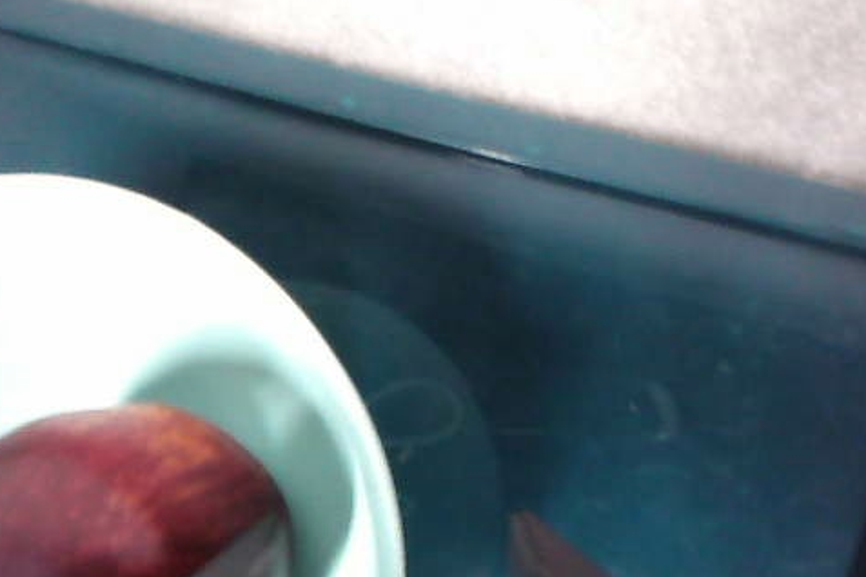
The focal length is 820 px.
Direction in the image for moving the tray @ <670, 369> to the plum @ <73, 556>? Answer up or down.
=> down
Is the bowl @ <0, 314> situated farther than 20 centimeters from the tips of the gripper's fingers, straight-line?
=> no
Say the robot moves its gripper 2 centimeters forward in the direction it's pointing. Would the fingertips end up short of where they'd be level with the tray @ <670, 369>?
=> yes
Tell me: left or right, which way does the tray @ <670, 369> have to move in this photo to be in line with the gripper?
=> left
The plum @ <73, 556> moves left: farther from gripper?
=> yes
